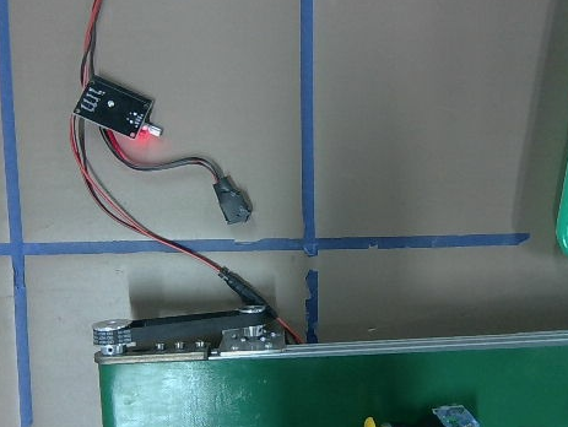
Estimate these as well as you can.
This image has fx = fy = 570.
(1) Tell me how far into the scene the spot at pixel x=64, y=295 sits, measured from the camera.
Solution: 46.9 cm
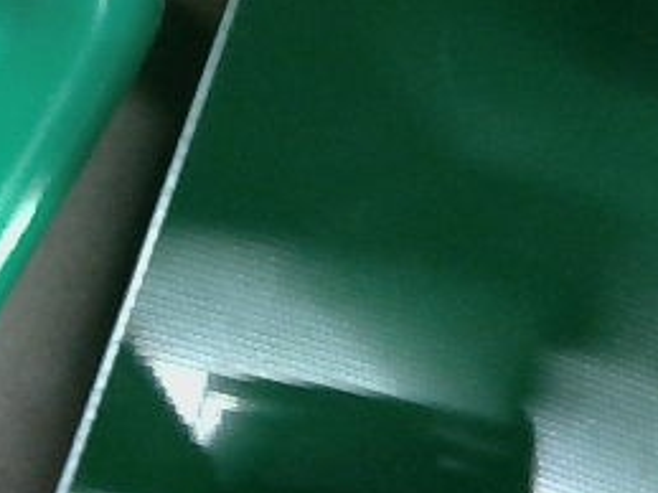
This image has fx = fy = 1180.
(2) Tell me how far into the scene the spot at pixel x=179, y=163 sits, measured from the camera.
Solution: 14.4 cm
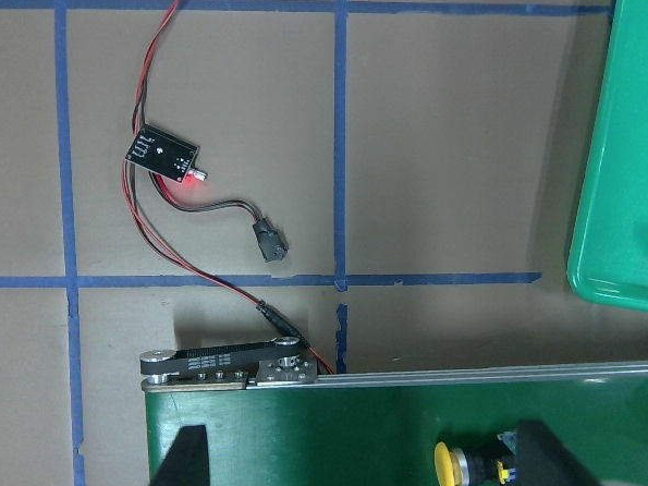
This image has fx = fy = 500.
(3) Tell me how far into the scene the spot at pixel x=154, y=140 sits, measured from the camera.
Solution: 42.7 cm
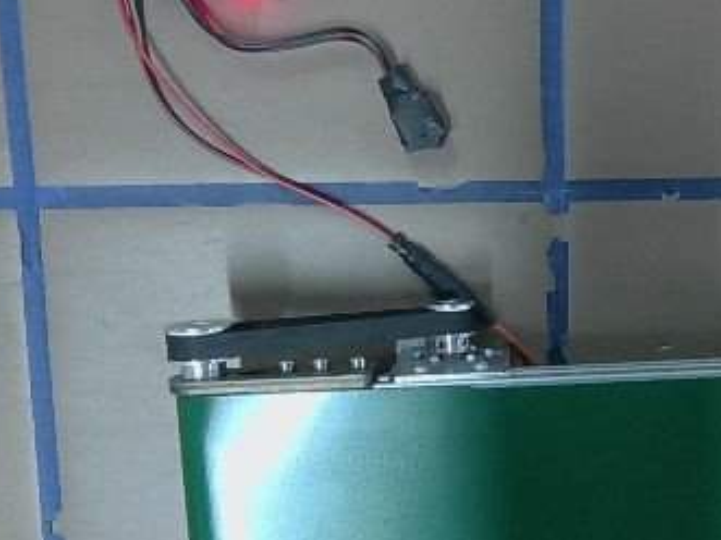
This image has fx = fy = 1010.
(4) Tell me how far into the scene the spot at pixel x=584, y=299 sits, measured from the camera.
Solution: 45.9 cm
